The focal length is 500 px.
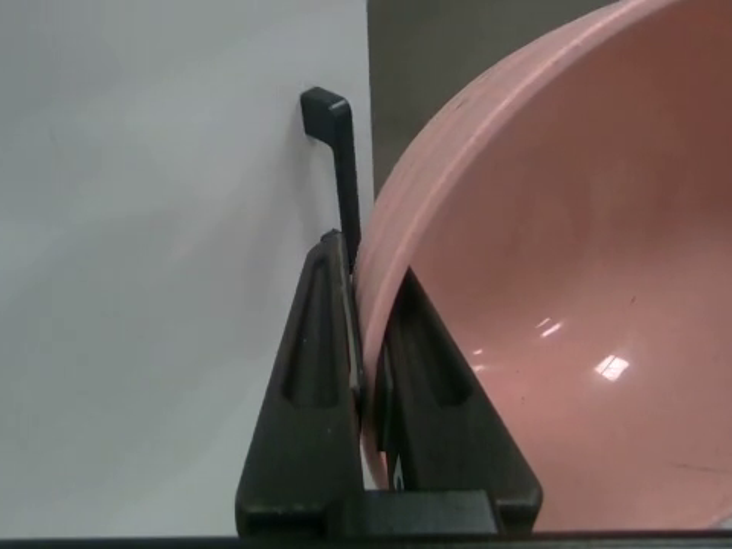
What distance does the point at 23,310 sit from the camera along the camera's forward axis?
170 millimetres

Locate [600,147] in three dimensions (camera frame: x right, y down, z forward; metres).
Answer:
(0.065, -0.036, 0.146)

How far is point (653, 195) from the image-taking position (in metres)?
0.157

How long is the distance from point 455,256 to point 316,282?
0.059 m

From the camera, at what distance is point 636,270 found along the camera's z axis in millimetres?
167

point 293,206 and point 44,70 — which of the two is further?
point 293,206

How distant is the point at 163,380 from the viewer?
239 mm

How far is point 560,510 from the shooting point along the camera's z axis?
15.0 cm

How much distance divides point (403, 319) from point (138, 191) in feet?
0.437

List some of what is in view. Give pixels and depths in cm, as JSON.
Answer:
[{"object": "black door handle", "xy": [343, 168], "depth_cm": 23.8}]

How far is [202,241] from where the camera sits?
8.46 inches

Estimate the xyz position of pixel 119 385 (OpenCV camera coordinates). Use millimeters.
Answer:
(-115, 51, 220)

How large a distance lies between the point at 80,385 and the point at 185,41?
0.147 meters

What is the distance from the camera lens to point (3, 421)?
0.185 m

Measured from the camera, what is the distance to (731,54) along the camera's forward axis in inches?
4.84

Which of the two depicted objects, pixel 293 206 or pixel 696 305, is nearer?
pixel 696 305

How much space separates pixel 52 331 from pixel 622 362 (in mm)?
207
